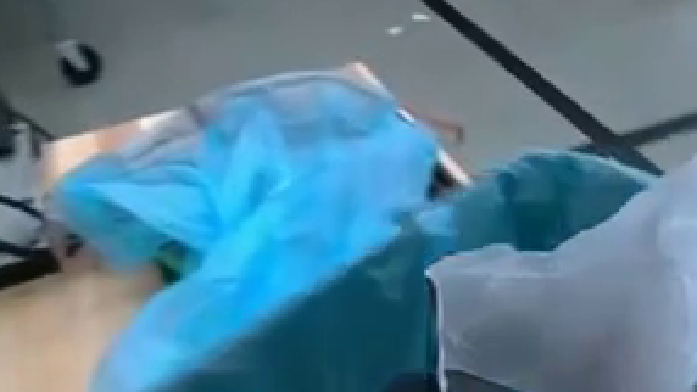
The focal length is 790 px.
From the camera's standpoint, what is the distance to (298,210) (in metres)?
0.47

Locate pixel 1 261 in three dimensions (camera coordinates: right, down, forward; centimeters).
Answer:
(-25.1, 4.8, 56.9)

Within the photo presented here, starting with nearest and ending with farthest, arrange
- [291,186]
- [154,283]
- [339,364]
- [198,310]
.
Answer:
[339,364]
[198,310]
[291,186]
[154,283]

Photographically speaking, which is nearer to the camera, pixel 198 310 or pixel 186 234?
pixel 198 310

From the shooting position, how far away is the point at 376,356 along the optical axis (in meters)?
0.23

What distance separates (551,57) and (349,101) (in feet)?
6.28

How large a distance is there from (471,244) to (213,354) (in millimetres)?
91

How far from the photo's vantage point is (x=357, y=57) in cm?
245.8

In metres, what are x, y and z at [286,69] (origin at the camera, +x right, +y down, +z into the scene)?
(-0.186, -0.374, 2.411)

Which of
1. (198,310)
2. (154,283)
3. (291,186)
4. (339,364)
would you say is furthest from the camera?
(154,283)

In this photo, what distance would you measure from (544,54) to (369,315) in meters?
2.29

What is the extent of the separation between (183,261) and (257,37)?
215.1 cm

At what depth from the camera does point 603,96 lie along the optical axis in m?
2.19

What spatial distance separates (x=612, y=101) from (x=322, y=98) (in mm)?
1742

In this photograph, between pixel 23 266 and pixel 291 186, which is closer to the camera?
pixel 291 186

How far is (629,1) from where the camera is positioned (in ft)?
8.66

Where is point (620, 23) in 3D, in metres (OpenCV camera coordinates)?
(0.852, -0.537, 2.524)

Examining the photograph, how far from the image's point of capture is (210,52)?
2.54m

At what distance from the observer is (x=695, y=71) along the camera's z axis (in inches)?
89.24

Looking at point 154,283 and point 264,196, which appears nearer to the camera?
point 264,196

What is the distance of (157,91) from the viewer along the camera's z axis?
235.1 centimetres

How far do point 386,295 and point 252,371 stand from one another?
46 mm

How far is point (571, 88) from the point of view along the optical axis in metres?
2.23
